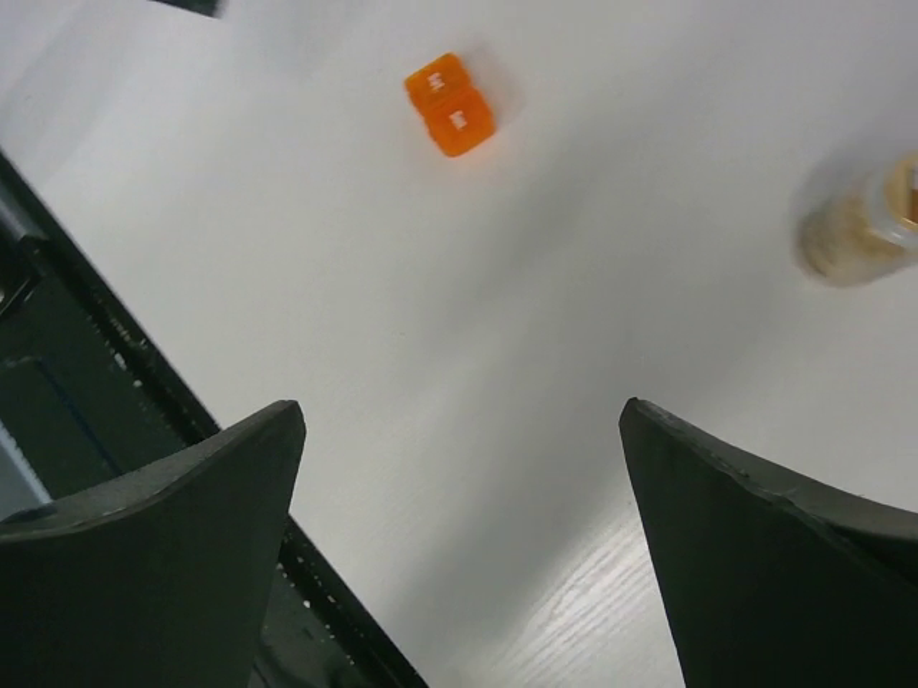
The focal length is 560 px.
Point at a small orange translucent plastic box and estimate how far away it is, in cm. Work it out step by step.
Location: (456, 115)
Edges: (426, 67), (475, 145)
Span in the image = √((475 − 426)² + (145 − 67)²) = 92 px
True span ≈ 6.0 cm
Depth = focal length × true span ÷ span in the image = 560 × 6.0 ÷ 92 = 36.5 cm
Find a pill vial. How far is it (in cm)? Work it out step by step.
Location: (858, 237)
Edges: (850, 187), (891, 271)
Span in the image = √((891 − 850)² + (271 − 187)²) = 93 px
True span ≈ 4.5 cm
Depth = focal length × true span ÷ span in the image = 560 × 4.5 ÷ 93 = 27.1 cm
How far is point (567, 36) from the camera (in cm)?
36.8
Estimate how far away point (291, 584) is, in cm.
38.6
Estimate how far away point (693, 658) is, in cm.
10.5
